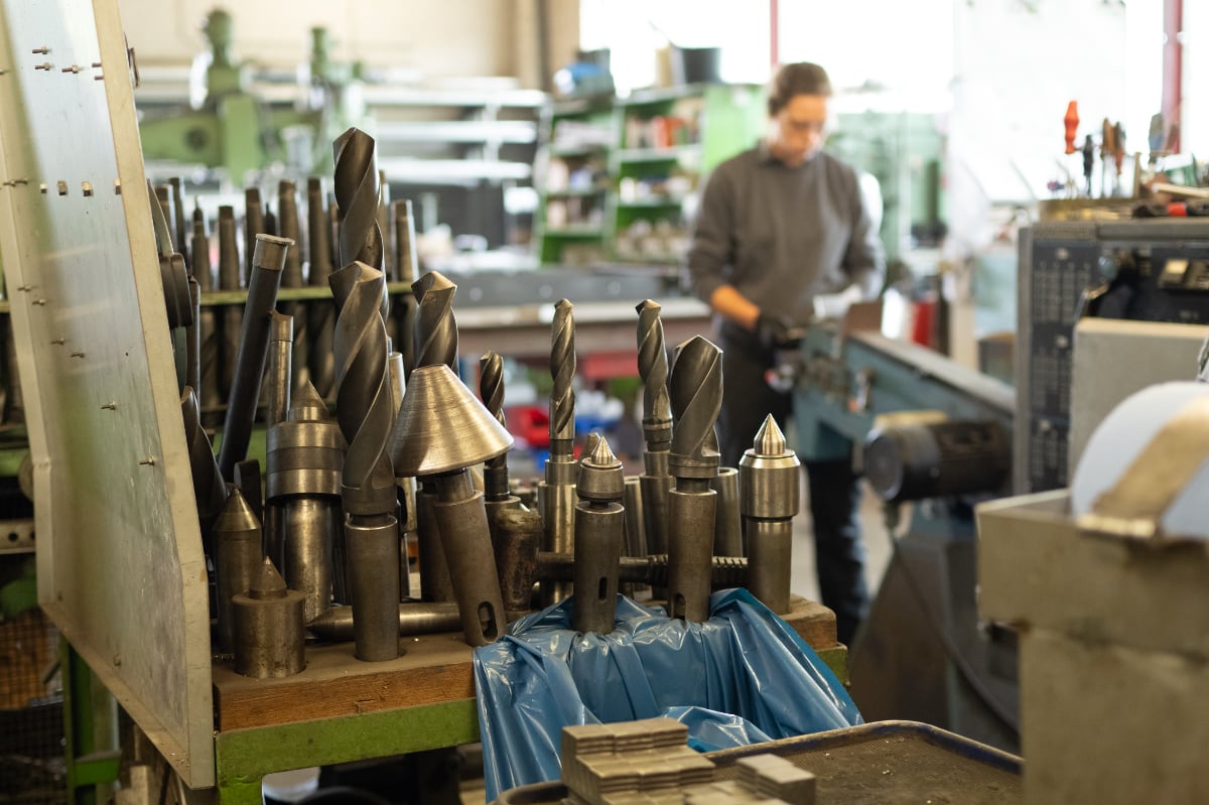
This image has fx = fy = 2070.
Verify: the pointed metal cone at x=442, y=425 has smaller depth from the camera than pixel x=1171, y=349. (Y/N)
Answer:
Y
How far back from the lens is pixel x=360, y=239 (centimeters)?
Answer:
202.4
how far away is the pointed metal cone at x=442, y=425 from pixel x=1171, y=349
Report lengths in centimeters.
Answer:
115.7
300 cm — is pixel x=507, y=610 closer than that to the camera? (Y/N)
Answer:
Y
